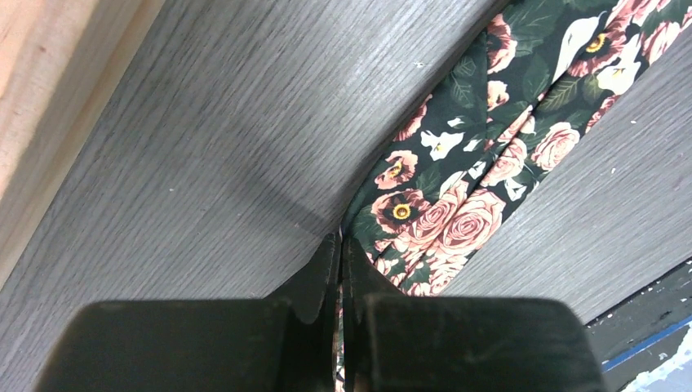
In the real scene, the spot at pixel (558,282) and the spot at pixel (676,146) are separated by 8.8 centimeters, point to point.
In the real scene, the spot at pixel (67,295) and the spot at pixel (117,190) are separated by 5.9 centimeters, point to point.
In the real scene, the spot at pixel (22,295) and the spot at pixel (83,112) are separated by 10.6 centimeters, point to point.
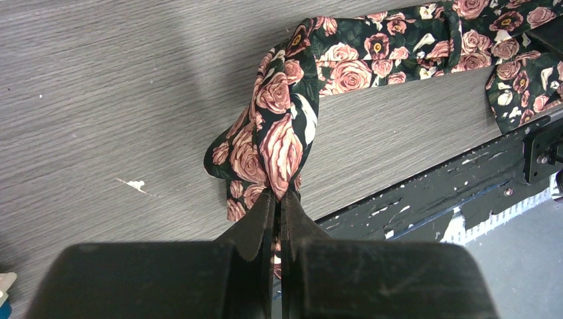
In the real scene, the spot at pixel (315,251) and the spot at pixel (295,207) are separated by 8.3 centimeters, point to point.
In the real scene, the spot at pixel (177,34) and the spot at pixel (259,224) are separated by 16.2 centimeters, point to point.
In the real scene, the spot at pixel (543,202) and the spot at pixel (288,14) are separated by 44.2 centimeters, point to point.
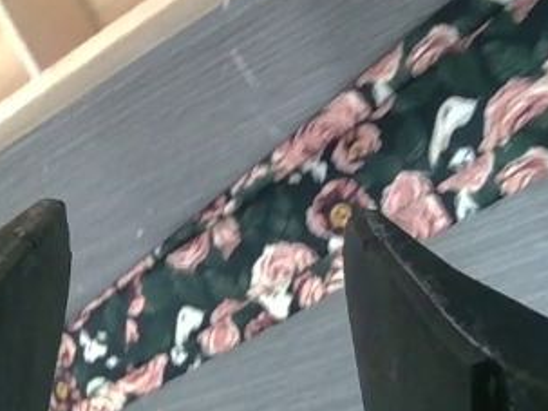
In the real scene, the spot at pixel (134,344) and the spot at pixel (259,93) are separated by 12.7 centimeters, point to point.
In the real scene, the spot at pixel (9,17) and the spot at pixel (143,176) are separated by 8.7 centimeters, point to point.
In the real scene, the spot at pixel (362,113) and the spot at pixel (131,104) are separated by 9.4 centimeters, point to point.
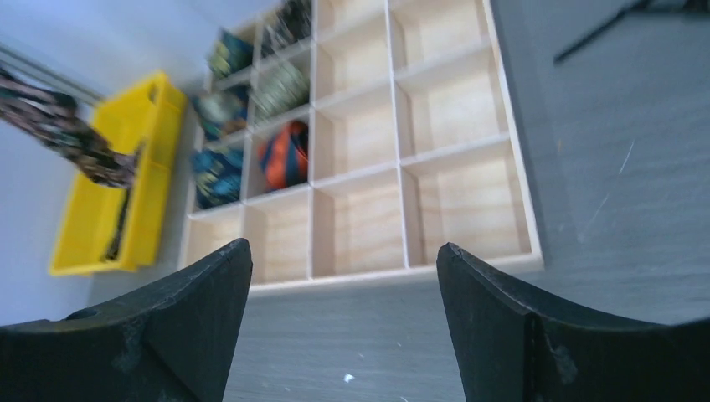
In the real scene, the spot at pixel (447,376) and the spot at pixel (336,305) are separated by 13.9 centimeters, point to point.
In the real scene, the spot at pixel (477,188) and the spot at pixel (521,223) are separated by 5.4 centimeters, point to point.
In the real scene, the spot at pixel (94,113) and the spot at pixel (403,142) are separated by 75.9 centimeters, point to point.
